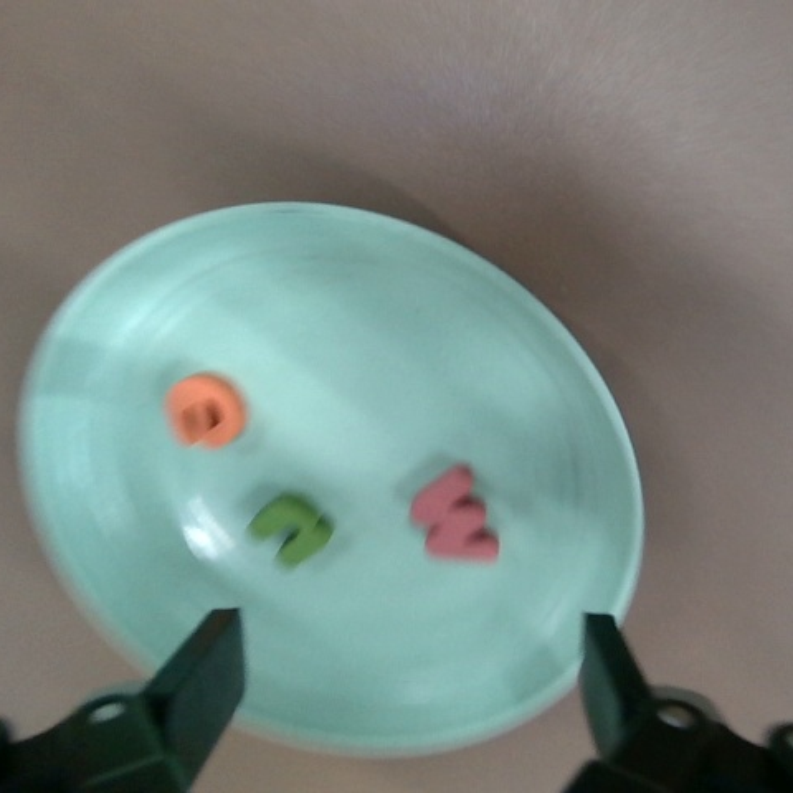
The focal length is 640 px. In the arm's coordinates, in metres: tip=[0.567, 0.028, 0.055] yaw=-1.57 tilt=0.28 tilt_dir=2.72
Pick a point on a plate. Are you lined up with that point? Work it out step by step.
Plate: at (342, 316)
Spot straight below the gripper: (446, 513)
Offset right in the picture ≈ -0.032 m
Offset up in the picture ≈ 0.067 m
Picture right, in the arm's axes = (cos(yaw), sin(yaw)) = (cos(-1.57), sin(-1.57)) = (0.001, -1.000)
Picture up, in the arm's axes = (-sin(yaw), cos(yaw)) = (1.000, 0.001)
Move = offset right × picture right + offset up × picture up = -0.032 × (0.001, -1.000) + 0.067 × (1.000, 0.001) = (0.067, 0.032) m
Goal = tip + move = (0.567, 0.028) + (0.067, 0.032) = (0.634, 0.060) m
Length of the move = √(0.067² + 0.032²) = 0.074 m
Lined up (within 0.02 m)? 0.074 ≥ 0.02, so no
